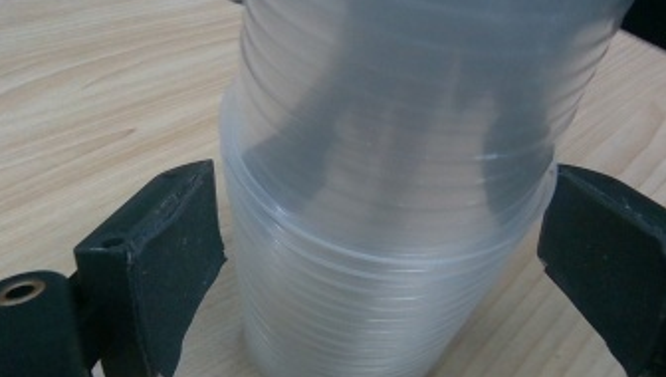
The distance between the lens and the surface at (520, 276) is 7.3 inches.
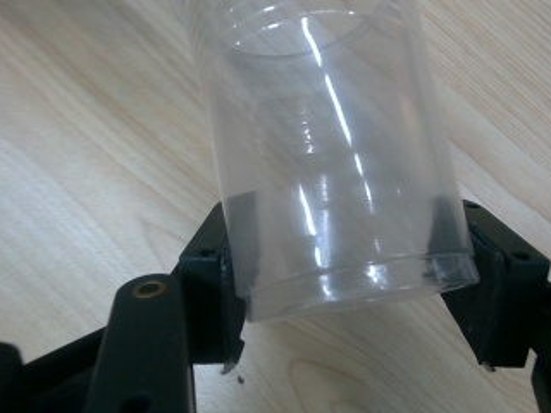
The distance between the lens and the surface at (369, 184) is 2.8 inches.
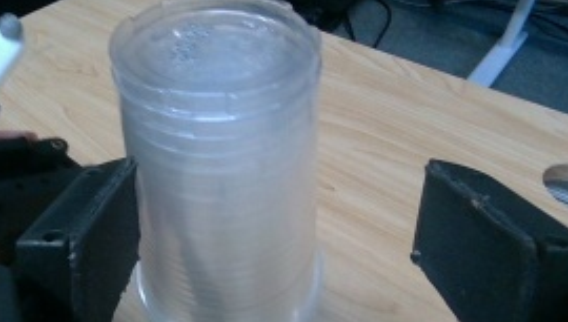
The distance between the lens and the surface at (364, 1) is 74.9 inches.
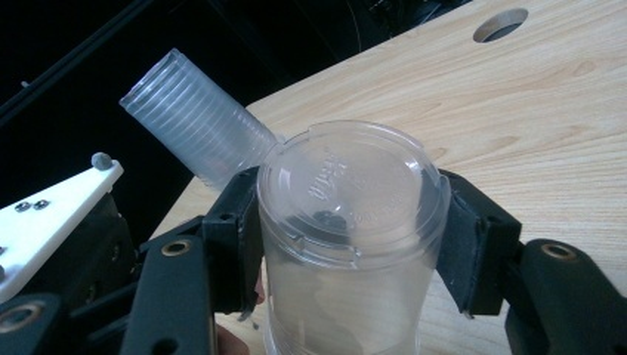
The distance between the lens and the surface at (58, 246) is 4.5 inches.
